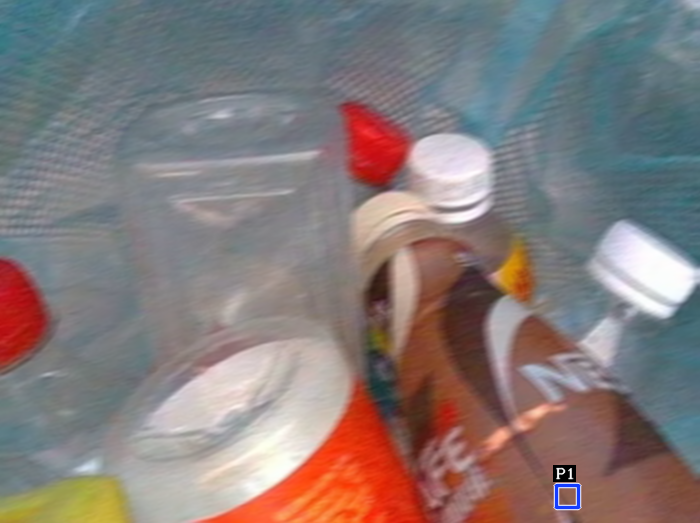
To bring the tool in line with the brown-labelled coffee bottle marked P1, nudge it right.
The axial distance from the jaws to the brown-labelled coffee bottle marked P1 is 3.4 cm.
